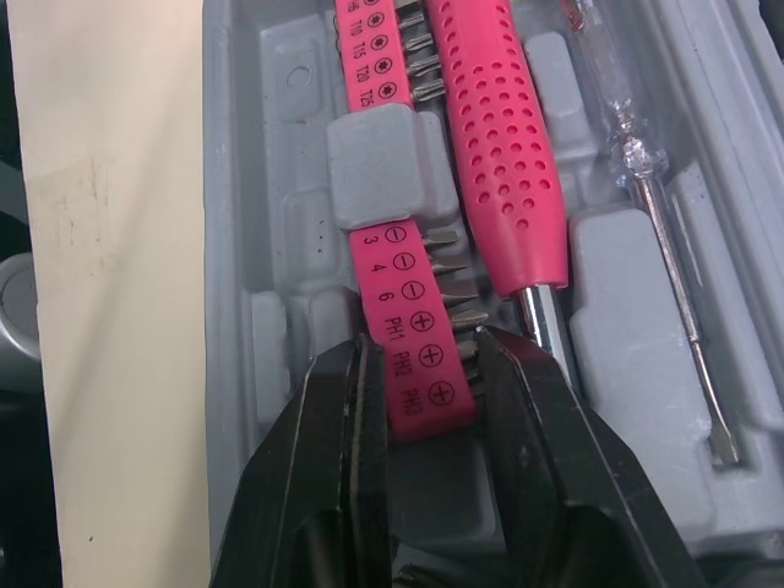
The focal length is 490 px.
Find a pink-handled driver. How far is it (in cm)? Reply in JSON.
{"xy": [495, 161], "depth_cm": 10.6}
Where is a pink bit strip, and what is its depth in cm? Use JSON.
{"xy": [399, 295], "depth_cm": 10.6}
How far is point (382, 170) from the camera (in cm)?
11.3
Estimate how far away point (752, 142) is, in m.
0.098
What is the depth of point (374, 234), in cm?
11.0
